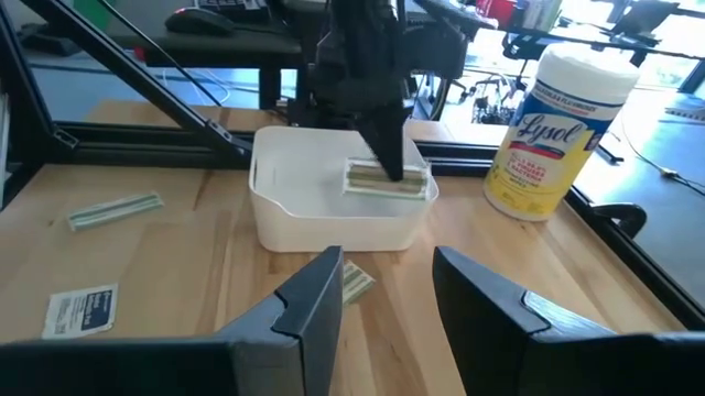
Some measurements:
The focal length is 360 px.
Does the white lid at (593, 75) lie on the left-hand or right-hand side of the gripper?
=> Right.
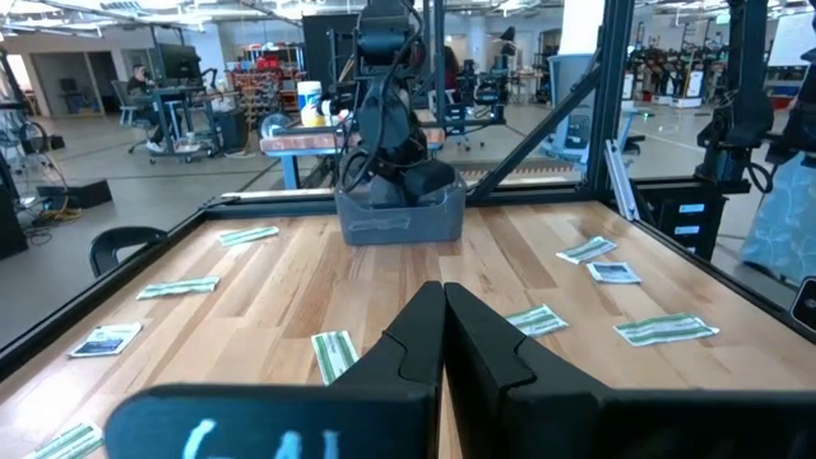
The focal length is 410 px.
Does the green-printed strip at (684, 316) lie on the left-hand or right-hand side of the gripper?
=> Right.
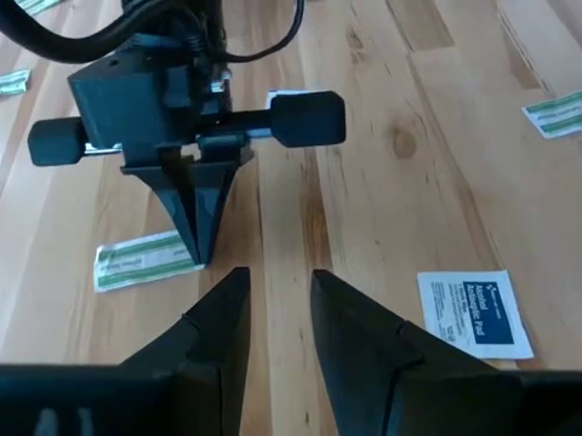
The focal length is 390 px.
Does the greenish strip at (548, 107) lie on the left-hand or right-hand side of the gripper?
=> Right.
